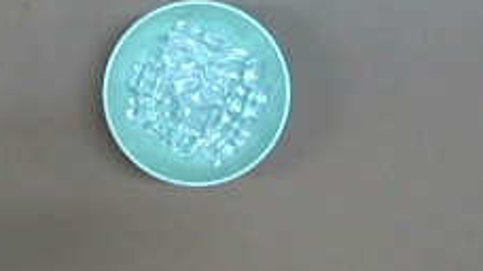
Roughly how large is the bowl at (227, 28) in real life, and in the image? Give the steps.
Physical size ≈ 13.7 cm
Edge pixels: (102, 93), (289, 93)
Size in the image = 289 - 102 = 187 px
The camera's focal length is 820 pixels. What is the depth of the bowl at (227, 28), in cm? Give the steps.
Distance = focal length · physical size / size in the image = 820 · 13.7 / 187 = 60.1 cm
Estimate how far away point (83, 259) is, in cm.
65.2
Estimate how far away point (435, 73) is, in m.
0.643
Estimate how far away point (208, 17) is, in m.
0.614
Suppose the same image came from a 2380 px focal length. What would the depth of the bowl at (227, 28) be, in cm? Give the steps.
Distance = focal length · physical size / size in the image = 2380 · 13.7 / 187 = 174.4 cm
